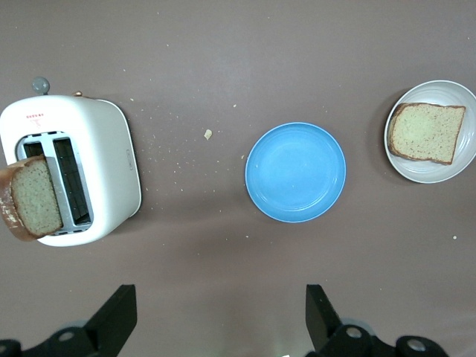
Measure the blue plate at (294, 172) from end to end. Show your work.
Physical size ≈ 19.8 cm
Endpoints: (245, 172), (345, 172)
Apparent size = 345 − 245 = 100 px
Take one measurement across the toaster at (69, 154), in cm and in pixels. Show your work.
Physical size ≈ 21.5 cm
Endpoints: (55, 95), (91, 241)
Apparent size = √((91 − 55)² + (241 − 95)²) = 150 px
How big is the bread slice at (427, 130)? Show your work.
Physical size ≈ 13.5 cm
Endpoints: (390, 126), (458, 135)
Apparent size = √((458 − 390)² + (135 − 126)²) = 69 px
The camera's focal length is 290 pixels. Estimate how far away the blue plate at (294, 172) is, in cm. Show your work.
Distance from the camera = focal length × physical size / apparent size = 290 × 19.8 / 100 = 57.4 cm
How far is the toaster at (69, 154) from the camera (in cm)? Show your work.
Distance from the camera = focal length × physical size / apparent size = 290 × 21.5 / 150 = 41.6 cm
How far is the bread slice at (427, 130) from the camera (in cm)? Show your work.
Distance from the camera = focal length × physical size / apparent size = 290 × 13.5 / 69 = 56.7 cm
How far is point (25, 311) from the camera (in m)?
0.62
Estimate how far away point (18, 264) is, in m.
0.60
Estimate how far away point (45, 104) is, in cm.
39.2
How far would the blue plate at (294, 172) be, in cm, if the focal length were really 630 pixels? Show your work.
Distance from the camera = focal length × physical size / apparent size = 630 × 19.8 / 100 = 124.7 cm
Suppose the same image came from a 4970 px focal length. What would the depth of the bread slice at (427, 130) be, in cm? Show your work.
Distance from the camera = focal length × physical size / apparent size = 4970 × 13.5 / 69 = 972.4 cm
